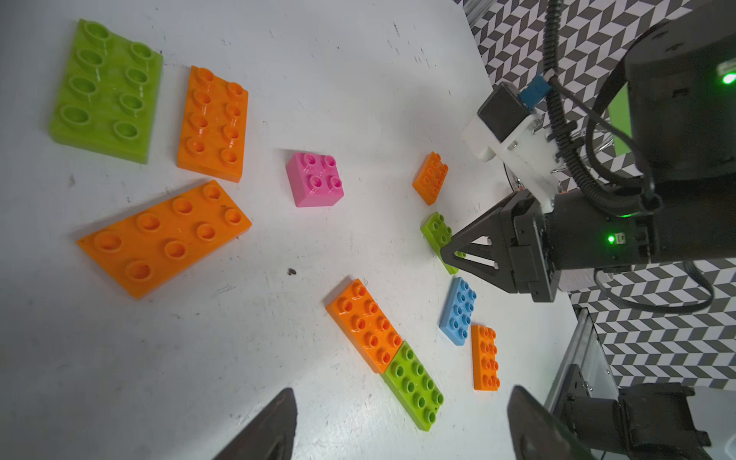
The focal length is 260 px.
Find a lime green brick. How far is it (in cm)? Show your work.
Pixel: (108, 93)
Edge pixels: (96, 152), (124, 38)
Apparent size = √((124 - 96)² + (152 - 38)²) = 117 px
True size ≈ 6.2 cm
Depth = focal length × true size / apparent size = 260 × 6.2 / 117 = 13.8 cm
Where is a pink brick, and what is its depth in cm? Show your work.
Pixel: (315, 181)
Edge pixels: (290, 185), (337, 172)
Apparent size = √((337 - 290)² + (185 - 172)²) = 49 px
True size ≈ 3.6 cm
Depth = focal length × true size / apparent size = 260 × 3.6 / 49 = 19.1 cm
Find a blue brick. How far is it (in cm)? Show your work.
Pixel: (461, 299)
Edge pixels: (450, 340), (468, 283)
Apparent size = √((468 - 450)² + (340 - 283)²) = 60 px
True size ≈ 6.3 cm
Depth = focal length × true size / apparent size = 260 × 6.3 / 60 = 27.3 cm
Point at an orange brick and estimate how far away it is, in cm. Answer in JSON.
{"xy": [149, 246], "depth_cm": 12.5}
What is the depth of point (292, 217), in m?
0.19
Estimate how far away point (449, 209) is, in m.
0.33
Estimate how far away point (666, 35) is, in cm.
12.9
